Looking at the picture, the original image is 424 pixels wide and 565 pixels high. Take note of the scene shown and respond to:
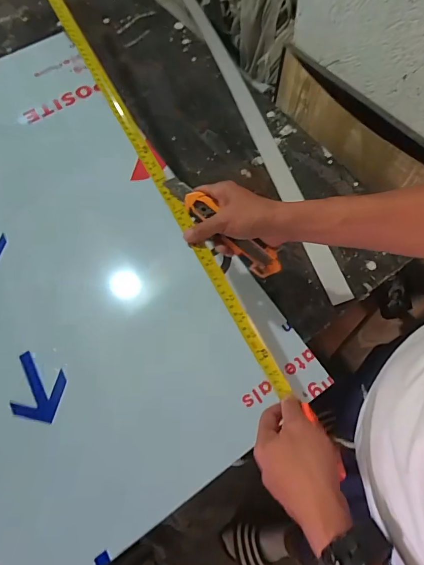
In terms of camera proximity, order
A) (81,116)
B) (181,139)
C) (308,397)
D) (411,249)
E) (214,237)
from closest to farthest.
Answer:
(411,249) < (214,237) < (308,397) < (181,139) < (81,116)

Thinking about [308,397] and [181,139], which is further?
[181,139]

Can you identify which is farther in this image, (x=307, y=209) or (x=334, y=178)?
(x=334, y=178)

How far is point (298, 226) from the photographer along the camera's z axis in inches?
15.98

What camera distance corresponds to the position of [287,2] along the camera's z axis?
2.760 feet

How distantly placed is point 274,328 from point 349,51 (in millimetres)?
503

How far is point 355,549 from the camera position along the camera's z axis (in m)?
0.283

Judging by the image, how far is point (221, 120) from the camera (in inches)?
28.12

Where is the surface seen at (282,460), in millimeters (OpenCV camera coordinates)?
(68, 164, 363)

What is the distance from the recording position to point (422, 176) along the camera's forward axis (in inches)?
22.18

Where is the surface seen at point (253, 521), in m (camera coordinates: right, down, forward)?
(0.126, 0.671, 1.130)

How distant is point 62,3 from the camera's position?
0.535 m

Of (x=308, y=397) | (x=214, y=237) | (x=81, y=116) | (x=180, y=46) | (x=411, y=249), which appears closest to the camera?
(x=411, y=249)

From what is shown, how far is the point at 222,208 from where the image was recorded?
42.8 cm

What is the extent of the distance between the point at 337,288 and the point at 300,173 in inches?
8.81

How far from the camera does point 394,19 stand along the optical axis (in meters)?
0.495

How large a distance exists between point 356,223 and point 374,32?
1.301 ft

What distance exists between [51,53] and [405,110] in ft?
2.717

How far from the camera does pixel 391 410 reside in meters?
0.308

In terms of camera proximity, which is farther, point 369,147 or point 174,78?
point 174,78

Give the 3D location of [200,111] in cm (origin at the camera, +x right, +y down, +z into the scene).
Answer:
(-2.4, -35.8, 73.6)

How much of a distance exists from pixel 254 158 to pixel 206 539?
1012mm

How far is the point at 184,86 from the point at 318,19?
0.994 ft
